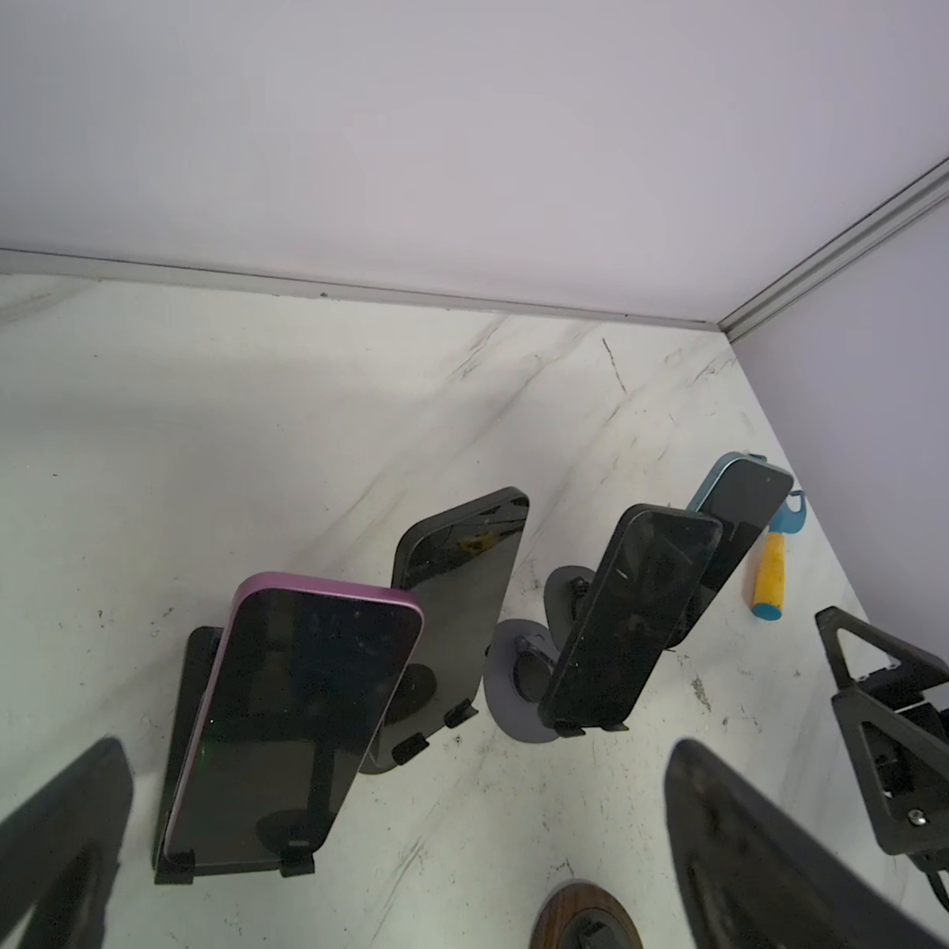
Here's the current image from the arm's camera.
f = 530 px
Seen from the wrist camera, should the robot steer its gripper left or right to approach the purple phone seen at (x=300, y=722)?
left

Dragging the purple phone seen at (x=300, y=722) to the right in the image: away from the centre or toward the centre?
toward the centre

